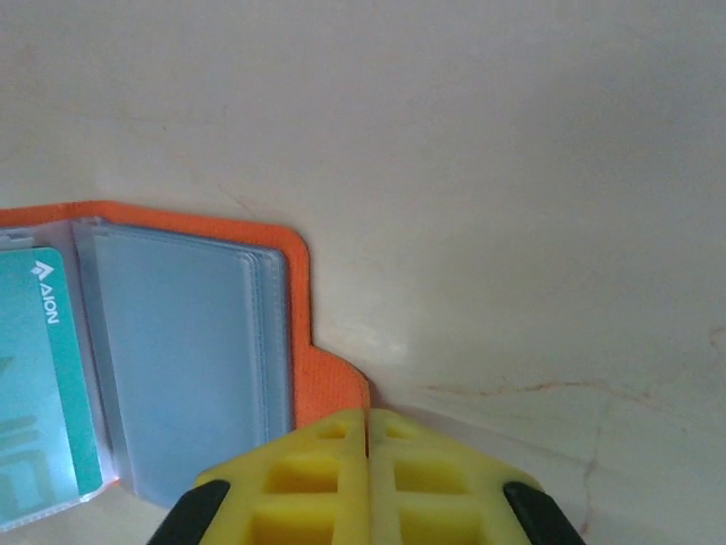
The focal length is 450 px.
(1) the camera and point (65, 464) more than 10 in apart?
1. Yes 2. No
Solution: 2
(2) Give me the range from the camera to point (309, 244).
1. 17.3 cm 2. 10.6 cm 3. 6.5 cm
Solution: 2
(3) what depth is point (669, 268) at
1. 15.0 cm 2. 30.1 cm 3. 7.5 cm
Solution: 3
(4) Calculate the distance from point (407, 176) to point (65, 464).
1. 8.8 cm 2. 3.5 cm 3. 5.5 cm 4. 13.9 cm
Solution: 4
